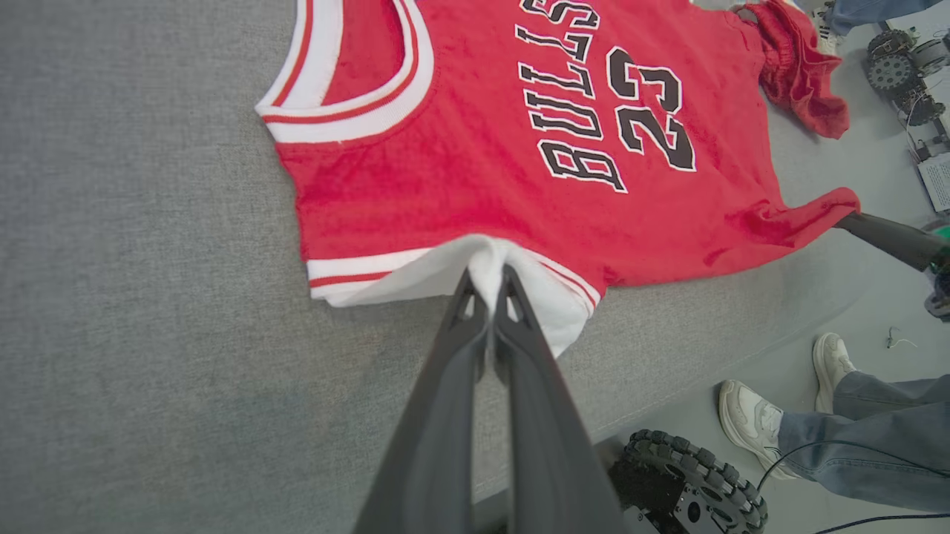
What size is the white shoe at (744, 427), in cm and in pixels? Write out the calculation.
Real size ≈ 10.5 cm
Endpoints: (733, 442), (766, 401)
Size in pixels = √((766 − 733)² + (442 − 401)²) = 53 px
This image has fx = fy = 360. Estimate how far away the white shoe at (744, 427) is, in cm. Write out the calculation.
Distance from the camera = focal length × real size / size in pixels = 360 × 10.5 / 53 = 71.3 cm
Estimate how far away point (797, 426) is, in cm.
65.3
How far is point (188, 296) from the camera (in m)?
0.14
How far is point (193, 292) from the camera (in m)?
0.14
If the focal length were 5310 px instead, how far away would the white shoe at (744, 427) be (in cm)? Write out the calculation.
Distance from the camera = focal length × real size / size in pixels = 5310 × 10.5 / 53 = 1052.0 cm
